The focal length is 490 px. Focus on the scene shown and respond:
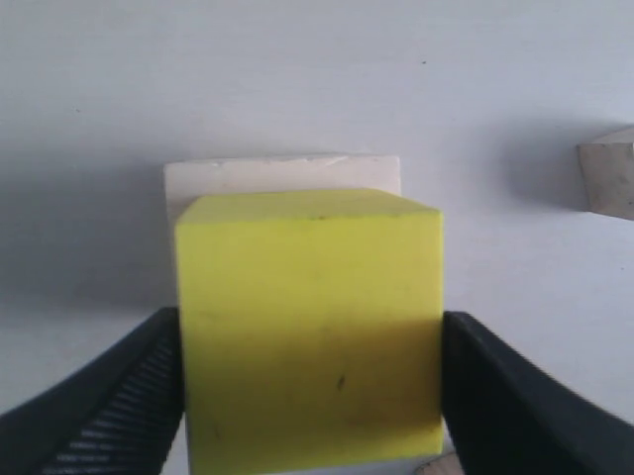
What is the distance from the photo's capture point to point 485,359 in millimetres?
93

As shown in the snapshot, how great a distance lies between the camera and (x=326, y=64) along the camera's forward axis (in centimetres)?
23.8

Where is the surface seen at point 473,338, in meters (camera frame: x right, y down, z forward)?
(0.032, 0.025, 0.100)

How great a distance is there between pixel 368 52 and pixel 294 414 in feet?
0.596

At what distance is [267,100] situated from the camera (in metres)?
0.237

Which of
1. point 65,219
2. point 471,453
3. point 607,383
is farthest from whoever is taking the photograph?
point 607,383

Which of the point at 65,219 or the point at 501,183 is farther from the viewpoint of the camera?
the point at 501,183

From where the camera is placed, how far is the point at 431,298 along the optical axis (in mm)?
113

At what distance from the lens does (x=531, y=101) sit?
0.833 ft

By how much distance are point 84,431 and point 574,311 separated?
0.269 metres

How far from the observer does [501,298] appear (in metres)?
0.265

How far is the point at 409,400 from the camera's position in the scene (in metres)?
0.115

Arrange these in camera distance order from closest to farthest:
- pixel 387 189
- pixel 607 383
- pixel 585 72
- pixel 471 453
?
pixel 471 453, pixel 387 189, pixel 585 72, pixel 607 383

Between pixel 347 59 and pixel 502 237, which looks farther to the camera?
pixel 502 237

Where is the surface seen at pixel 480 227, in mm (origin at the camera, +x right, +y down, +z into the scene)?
(88, 6, 259)

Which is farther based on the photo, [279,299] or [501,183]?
[501,183]

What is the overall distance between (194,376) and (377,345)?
0.041 metres

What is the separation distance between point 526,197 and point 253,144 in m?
0.146

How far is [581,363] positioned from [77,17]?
12.34 inches

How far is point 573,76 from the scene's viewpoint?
0.255 m

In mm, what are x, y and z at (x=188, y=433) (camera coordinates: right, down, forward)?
(-28, 48, 109)

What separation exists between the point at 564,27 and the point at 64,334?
292 mm

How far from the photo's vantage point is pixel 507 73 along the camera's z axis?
0.250m
